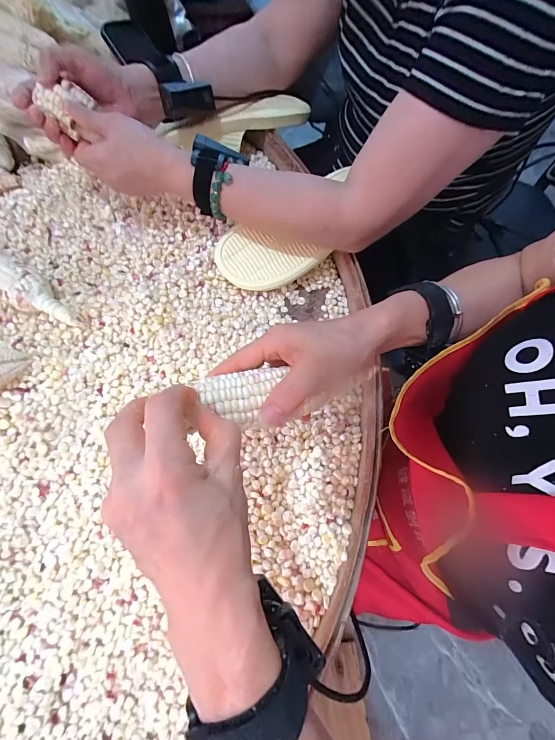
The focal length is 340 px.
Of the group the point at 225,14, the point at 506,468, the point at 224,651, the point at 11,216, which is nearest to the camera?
the point at 224,651

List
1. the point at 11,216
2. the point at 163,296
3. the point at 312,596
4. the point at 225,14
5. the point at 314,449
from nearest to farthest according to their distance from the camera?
the point at 312,596, the point at 314,449, the point at 163,296, the point at 11,216, the point at 225,14

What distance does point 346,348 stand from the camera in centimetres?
23.6

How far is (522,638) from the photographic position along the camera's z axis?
156mm

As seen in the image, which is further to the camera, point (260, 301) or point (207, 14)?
point (207, 14)

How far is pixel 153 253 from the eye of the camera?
18.98 inches

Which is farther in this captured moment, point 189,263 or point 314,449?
point 189,263

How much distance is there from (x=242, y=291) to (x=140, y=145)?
188 millimetres

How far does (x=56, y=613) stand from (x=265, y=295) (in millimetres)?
419

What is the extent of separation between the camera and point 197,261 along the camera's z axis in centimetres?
46.9

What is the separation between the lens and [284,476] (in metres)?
0.38

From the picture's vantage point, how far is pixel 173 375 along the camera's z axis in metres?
0.42

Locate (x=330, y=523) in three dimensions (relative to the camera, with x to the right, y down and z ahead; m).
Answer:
(0.058, 0.163, 0.348)

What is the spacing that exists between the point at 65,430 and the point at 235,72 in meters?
0.58

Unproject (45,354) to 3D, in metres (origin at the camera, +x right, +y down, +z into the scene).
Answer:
(-0.286, -0.018, 0.440)

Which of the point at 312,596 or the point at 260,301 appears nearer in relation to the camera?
the point at 312,596

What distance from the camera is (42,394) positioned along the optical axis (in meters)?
0.41

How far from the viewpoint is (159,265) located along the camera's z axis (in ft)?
1.57

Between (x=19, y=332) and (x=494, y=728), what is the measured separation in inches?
50.38

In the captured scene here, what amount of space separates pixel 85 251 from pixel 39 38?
0.791ft

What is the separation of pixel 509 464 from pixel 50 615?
432mm

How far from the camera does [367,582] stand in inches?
16.82

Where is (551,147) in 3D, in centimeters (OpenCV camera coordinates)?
(69.3, -55.8, 81.6)
